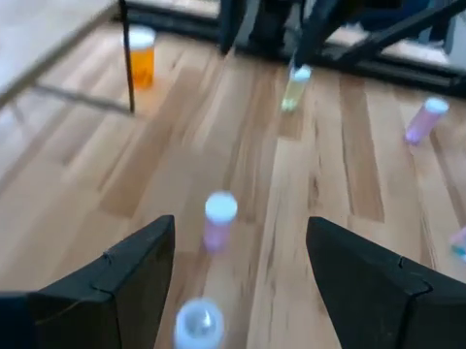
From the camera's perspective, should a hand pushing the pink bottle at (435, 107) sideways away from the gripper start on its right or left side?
left
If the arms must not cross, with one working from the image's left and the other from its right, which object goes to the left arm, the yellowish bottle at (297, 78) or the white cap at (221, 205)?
the white cap
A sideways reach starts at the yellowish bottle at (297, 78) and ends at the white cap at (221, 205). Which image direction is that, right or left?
left
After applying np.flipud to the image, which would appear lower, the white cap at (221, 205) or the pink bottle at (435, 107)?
the pink bottle
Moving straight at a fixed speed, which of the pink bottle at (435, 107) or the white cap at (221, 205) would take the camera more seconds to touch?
the pink bottle
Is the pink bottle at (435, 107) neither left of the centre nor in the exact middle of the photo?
yes
